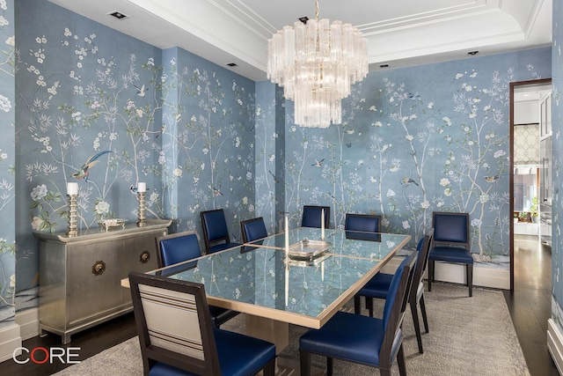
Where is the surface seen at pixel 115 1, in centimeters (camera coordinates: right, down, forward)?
(-140, -157, 298)

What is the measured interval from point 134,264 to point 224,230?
144 centimetres

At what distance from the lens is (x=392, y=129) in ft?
16.0

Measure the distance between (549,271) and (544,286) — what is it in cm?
87

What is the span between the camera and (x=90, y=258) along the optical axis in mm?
2922

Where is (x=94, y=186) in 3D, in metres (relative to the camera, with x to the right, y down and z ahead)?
(-1.78, -0.02, 3.36)

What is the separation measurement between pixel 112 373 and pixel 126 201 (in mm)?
1804

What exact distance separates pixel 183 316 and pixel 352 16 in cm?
386

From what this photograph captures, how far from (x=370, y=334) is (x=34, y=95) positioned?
10.2ft

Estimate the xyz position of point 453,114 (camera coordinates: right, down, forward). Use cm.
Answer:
(222, -95, 456)

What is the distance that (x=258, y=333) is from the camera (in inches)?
92.0

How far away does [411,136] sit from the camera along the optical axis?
4.77 meters

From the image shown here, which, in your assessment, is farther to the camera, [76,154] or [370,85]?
[370,85]

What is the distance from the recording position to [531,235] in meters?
8.14

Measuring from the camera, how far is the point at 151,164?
3.97 m

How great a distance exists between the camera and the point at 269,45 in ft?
9.79

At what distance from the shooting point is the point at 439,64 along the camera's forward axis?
4645mm

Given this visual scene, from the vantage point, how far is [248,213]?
5.41m

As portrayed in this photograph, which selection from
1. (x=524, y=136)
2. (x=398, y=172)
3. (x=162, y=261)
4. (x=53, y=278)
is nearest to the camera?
(x=162, y=261)

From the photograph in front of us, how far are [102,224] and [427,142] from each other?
4.00 metres

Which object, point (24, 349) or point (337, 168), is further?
point (337, 168)

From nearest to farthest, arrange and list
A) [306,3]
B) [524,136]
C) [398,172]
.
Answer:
[306,3], [398,172], [524,136]

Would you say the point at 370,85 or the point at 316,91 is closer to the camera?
the point at 316,91
